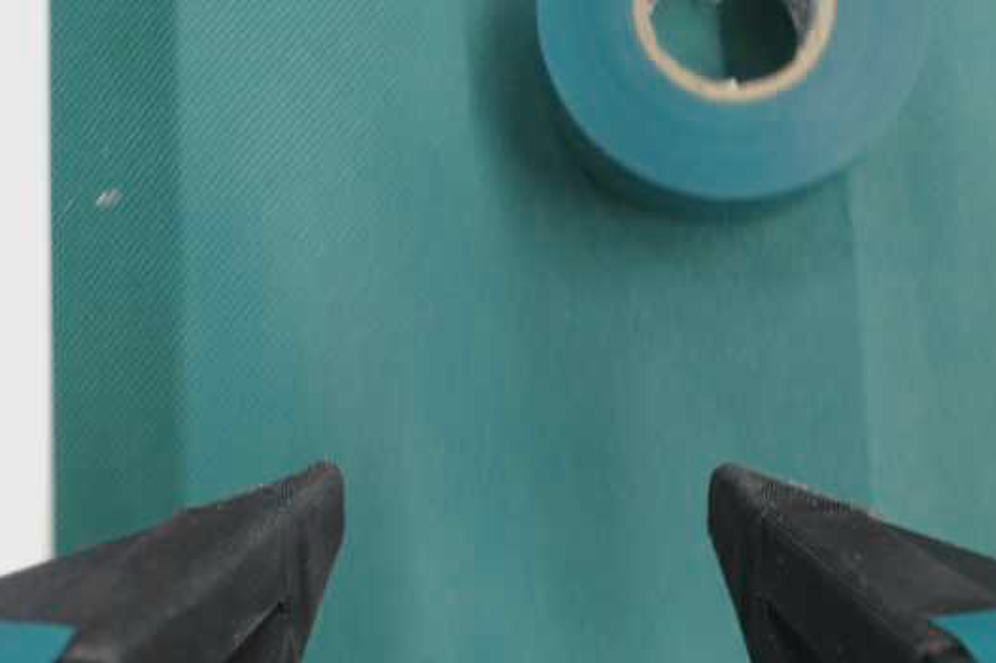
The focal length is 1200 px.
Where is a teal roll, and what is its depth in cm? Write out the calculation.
Location: (732, 114)
Edges: (560, 103), (902, 103)
Apparent size = 902 - 560 = 342 px
True size: about 6.2 cm
Distance = focal length * true size / apparent size = 1200 * 6.2 / 342 = 21.8 cm
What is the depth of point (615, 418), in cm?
23.0
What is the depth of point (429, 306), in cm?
23.2
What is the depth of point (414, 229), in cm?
23.4
